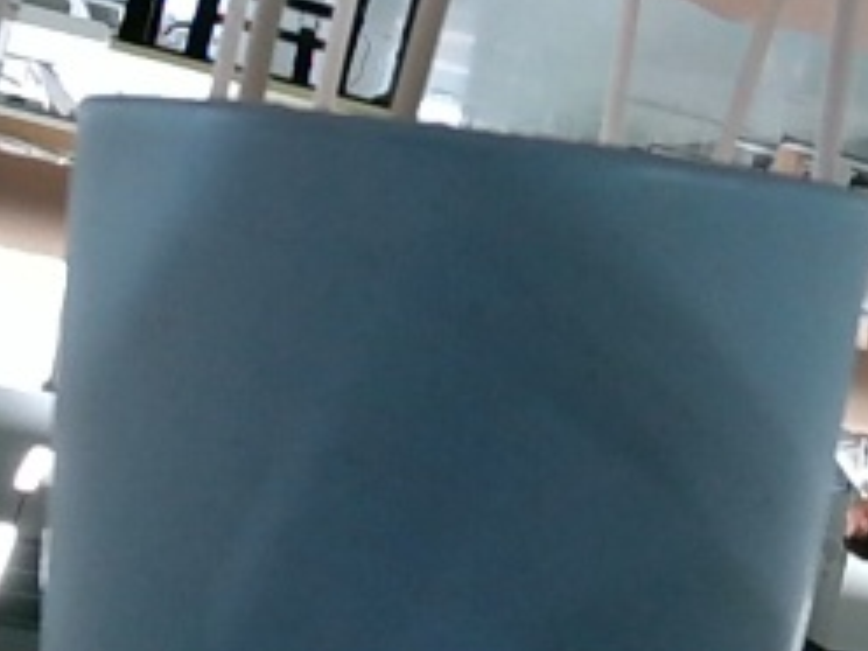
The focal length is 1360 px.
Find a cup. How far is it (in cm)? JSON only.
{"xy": [432, 586], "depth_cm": 10.0}
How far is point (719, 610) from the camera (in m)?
0.107
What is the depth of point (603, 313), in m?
0.098
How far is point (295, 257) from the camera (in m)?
0.098
